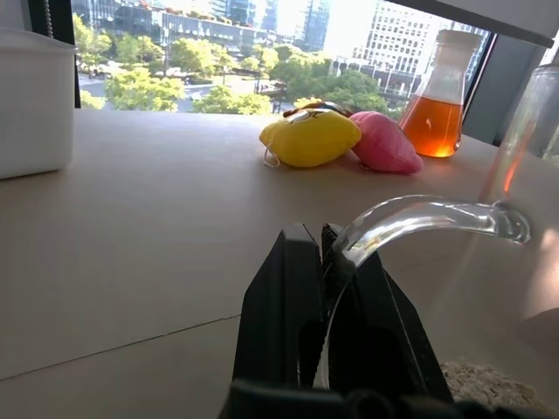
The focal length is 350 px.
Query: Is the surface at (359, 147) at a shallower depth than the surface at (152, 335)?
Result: No
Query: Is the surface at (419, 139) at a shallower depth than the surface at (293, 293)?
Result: No
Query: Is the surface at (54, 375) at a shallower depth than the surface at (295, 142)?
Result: Yes
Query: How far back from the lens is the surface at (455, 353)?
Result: 141 millimeters
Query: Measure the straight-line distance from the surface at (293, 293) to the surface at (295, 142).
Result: 309 millimeters
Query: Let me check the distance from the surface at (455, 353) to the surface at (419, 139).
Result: 422 millimeters
